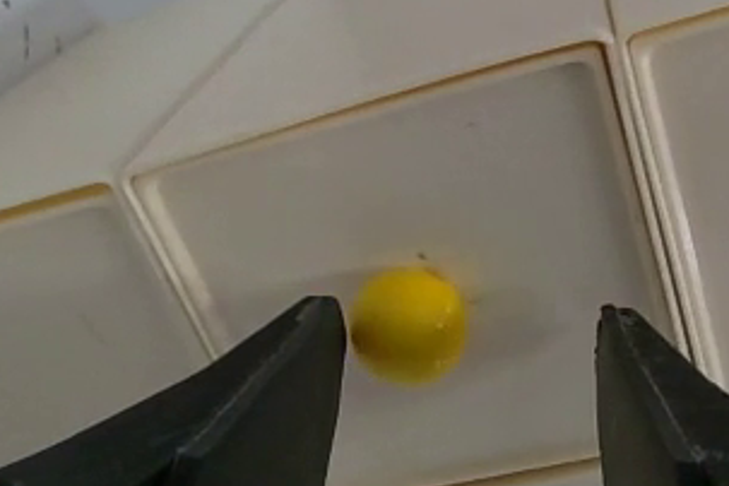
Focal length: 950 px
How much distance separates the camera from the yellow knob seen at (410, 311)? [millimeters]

Approx. 151 mm

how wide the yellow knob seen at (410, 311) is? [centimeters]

Approx. 1.9 cm

